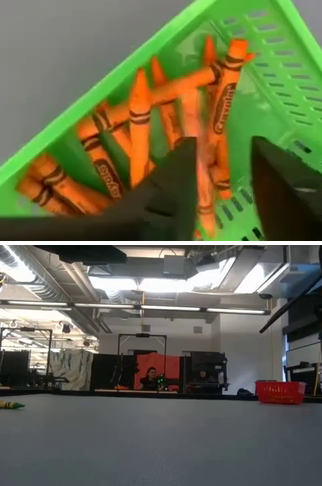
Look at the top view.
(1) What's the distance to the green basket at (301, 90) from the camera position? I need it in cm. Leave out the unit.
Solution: 15
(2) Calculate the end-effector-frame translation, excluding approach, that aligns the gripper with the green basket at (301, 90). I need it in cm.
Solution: right 4 / up 1
